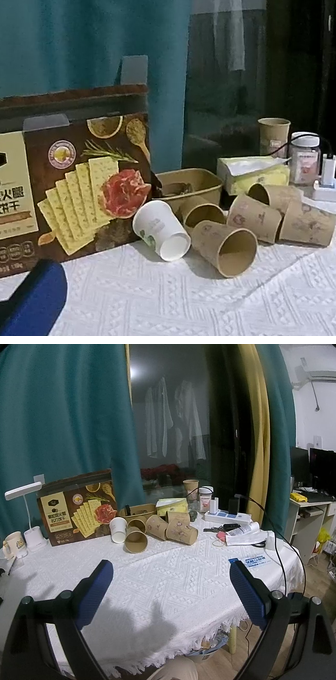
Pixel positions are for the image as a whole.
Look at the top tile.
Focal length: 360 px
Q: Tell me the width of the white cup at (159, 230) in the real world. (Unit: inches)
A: 2.5 in
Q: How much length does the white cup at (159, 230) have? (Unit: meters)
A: 0.103 m
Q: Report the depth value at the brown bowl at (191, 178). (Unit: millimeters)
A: 751 mm
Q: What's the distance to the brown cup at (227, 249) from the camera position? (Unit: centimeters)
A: 52.3 cm
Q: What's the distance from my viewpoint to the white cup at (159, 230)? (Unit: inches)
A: 21.0 in
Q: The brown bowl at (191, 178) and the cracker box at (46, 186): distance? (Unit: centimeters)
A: 34.2 cm
